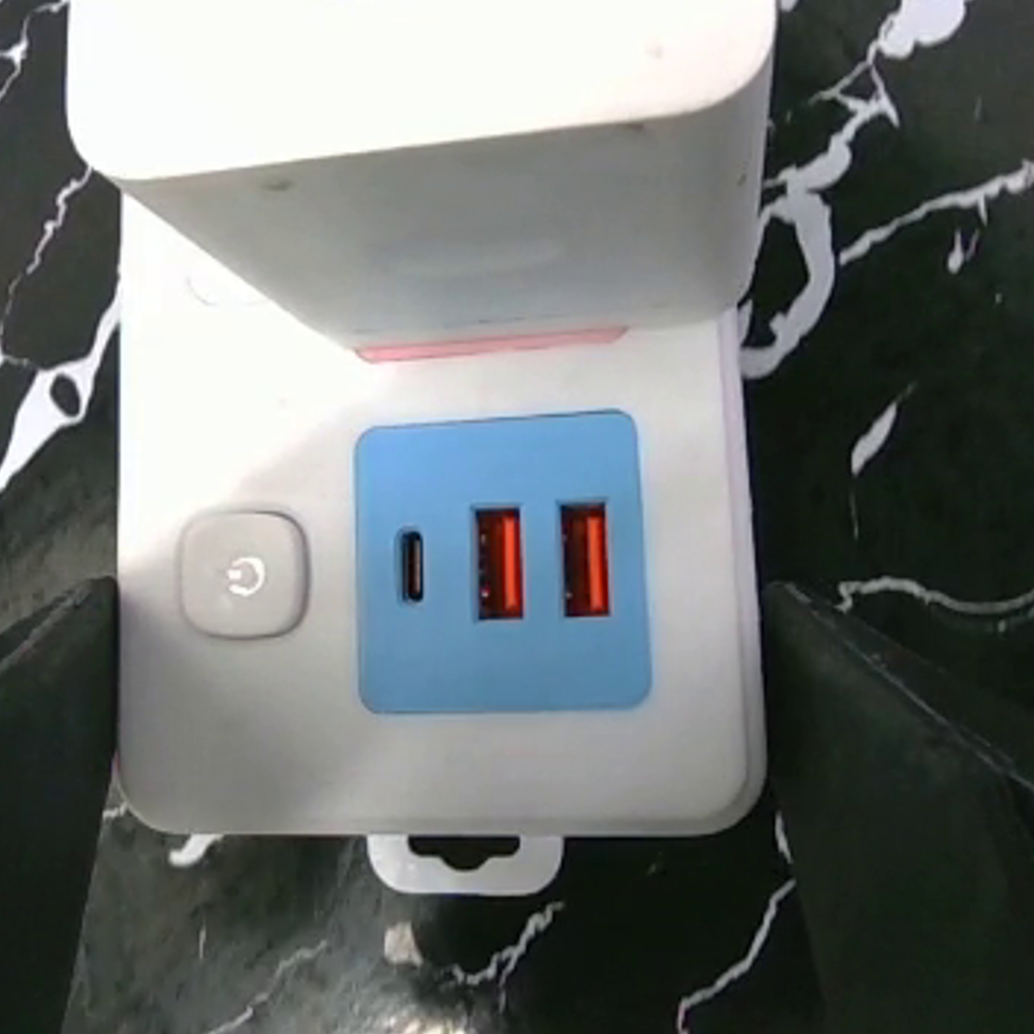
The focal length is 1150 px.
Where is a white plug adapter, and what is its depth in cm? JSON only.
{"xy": [427, 10], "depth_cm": 8.3}
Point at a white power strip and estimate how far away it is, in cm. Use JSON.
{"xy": [251, 732], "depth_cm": 13.5}
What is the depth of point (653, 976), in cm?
15.2
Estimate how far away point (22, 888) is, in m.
0.111
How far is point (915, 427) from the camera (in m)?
0.155
